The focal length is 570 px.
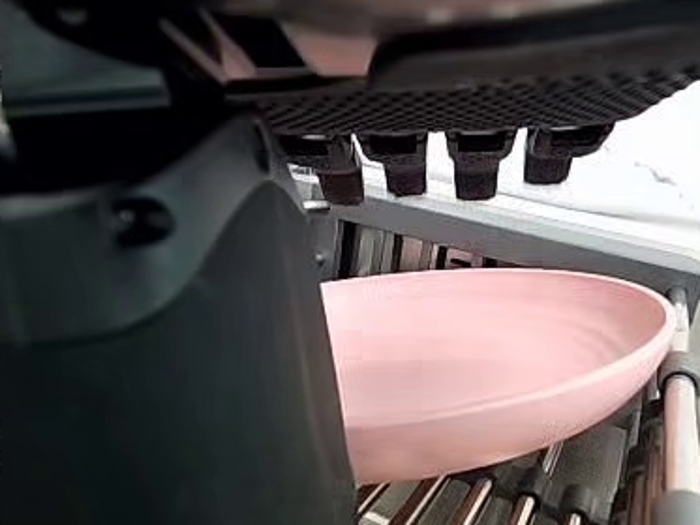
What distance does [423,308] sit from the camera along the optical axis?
28.6 centimetres

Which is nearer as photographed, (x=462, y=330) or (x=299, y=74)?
(x=299, y=74)

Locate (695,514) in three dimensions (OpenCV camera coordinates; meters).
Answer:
(0.052, 0.038, 0.079)

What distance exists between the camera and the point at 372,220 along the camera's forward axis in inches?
13.54

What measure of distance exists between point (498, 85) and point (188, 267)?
4.4 centimetres

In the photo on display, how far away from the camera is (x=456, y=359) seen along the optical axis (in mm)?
246

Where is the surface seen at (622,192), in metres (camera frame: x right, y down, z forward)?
(0.199, -0.052, 0.396)

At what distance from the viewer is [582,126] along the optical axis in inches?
3.58

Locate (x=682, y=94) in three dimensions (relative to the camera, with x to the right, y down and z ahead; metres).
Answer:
(0.227, -0.116, 0.366)

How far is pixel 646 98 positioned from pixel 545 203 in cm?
37.3

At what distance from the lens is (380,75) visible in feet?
0.213

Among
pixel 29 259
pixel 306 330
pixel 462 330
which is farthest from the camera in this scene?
pixel 462 330

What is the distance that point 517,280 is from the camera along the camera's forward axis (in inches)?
10.97

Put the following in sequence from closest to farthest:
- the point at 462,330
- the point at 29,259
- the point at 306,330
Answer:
the point at 29,259
the point at 306,330
the point at 462,330

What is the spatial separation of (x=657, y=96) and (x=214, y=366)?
2.47 inches

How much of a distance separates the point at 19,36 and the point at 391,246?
296 millimetres

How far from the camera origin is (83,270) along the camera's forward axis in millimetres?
46

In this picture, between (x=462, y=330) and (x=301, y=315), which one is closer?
(x=301, y=315)

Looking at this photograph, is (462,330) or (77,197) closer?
(77,197)

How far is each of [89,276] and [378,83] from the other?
3.8 centimetres

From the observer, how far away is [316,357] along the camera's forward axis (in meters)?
0.067

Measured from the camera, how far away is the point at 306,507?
6.1 cm

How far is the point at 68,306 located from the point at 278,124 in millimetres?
38
